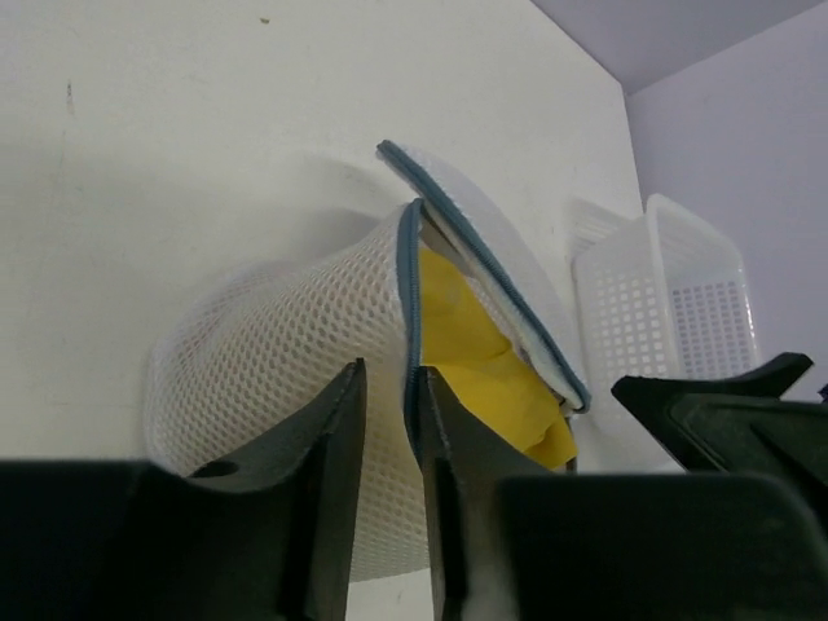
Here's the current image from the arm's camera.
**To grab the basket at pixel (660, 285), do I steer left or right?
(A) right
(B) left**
A

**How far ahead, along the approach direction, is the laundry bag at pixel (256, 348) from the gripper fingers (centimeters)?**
2.2 cm

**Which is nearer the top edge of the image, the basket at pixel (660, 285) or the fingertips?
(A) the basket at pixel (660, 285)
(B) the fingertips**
A

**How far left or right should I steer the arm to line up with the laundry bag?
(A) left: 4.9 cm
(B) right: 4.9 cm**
A

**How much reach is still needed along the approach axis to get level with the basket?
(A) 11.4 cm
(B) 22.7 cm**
B

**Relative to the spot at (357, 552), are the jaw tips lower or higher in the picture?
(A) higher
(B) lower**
A

